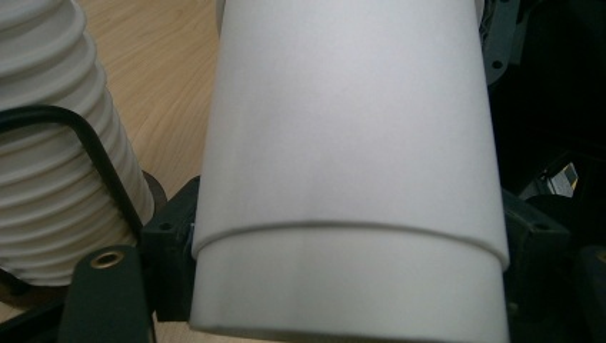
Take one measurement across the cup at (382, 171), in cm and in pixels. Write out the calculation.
Physical size ≈ 6.4 cm
Endpoints: (202, 171), (498, 171)
Apparent size = 498 − 202 = 296 px
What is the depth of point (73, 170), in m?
0.134
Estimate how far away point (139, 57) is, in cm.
35.8
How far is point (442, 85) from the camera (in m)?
0.061
